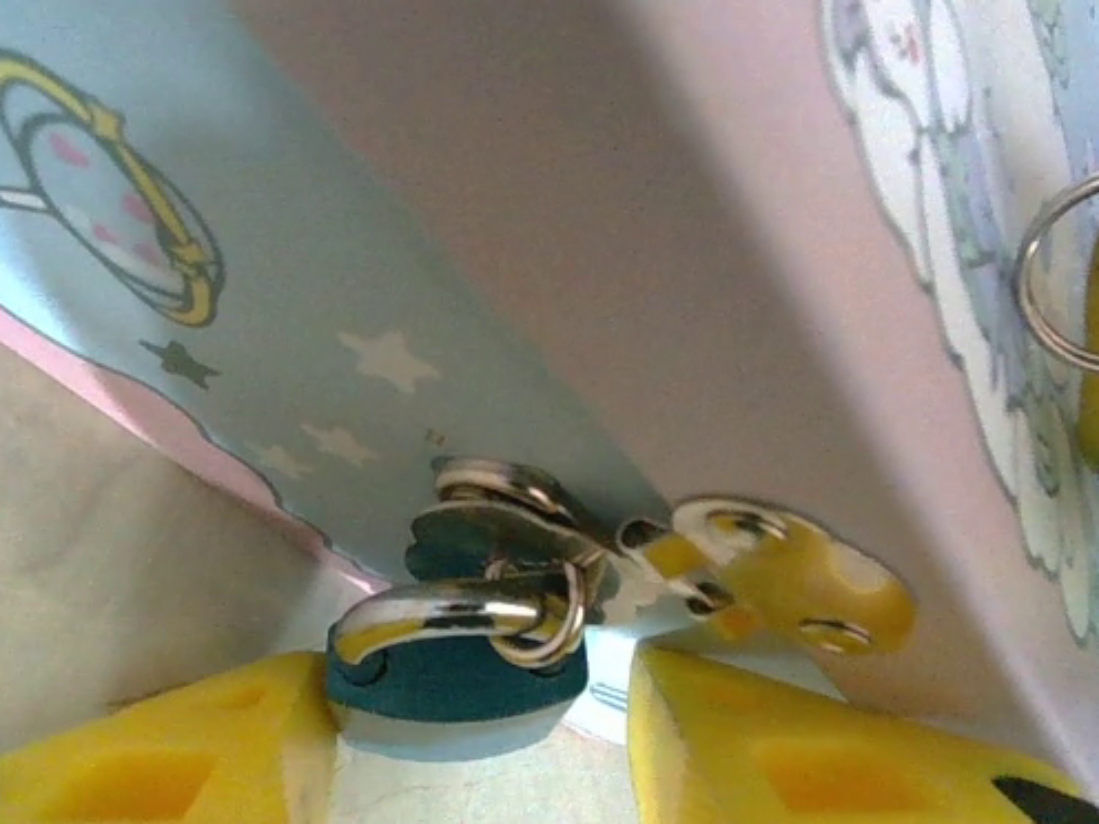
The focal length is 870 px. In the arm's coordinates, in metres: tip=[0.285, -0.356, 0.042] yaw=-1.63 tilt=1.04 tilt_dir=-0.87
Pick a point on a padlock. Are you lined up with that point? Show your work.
Padlock: at (450, 670)
Going straight down, the gripper lands at: (480, 695)
Offset right in the image ≈ -0.012 m
Offset up in the image ≈ 0.004 m
Image right, in the arm's axes = (cos(yaw), sin(yaw)) = (cos(-1.63), sin(-1.63)) = (-0.059, -0.998)
Image up, in the arm's axes = (-sin(yaw), cos(yaw)) = (0.998, -0.059)
Move = offset right · image right + offset up · image up = -0.012 · (-0.059, -0.998) + 0.004 · (0.998, -0.059) = (0.005, 0.012) m
Goal = tip + move = (0.285, -0.356) + (0.005, 0.012) = (0.290, -0.344) m
Length of the move = √(0.005² + 0.012²) = 0.013 m
Lined up (within 0.02 m)? 0.013 < 0.02, so yes
